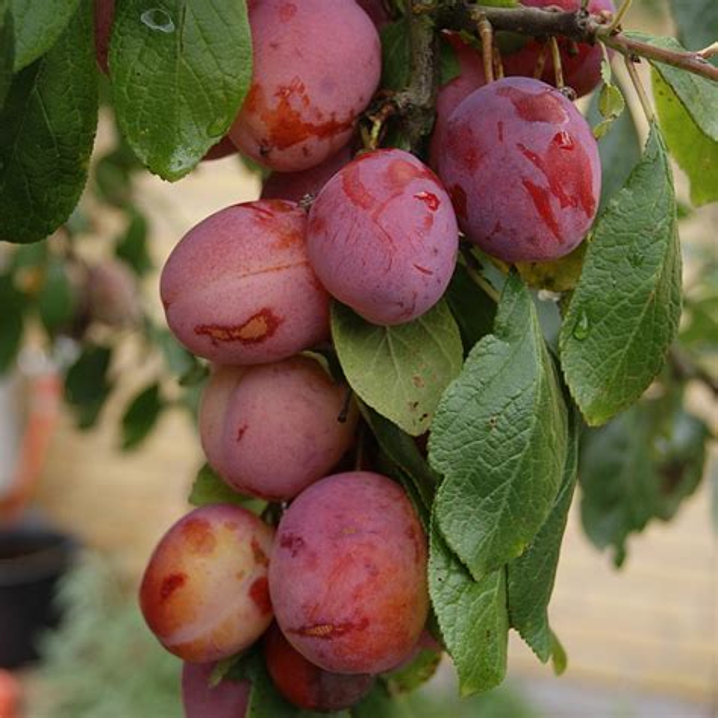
The green leaf seen at (499, 440) — depth?
a: 0.422 metres
b: 0.701 metres
a: 0.422 metres
Length of the straight line joining the pink blushed plum seen at (350, 574) and the surface at (417, 536)?
a: 0.039 metres
b: 0.069 metres
c: 0.022 metres
c: 0.022 metres
The green leaf seen at (499, 440) to the plum stem seen at (486, 47), how far?
a: 0.403 metres
b: 0.198 metres
c: 0.048 metres
d: 0.097 metres
d: 0.097 metres
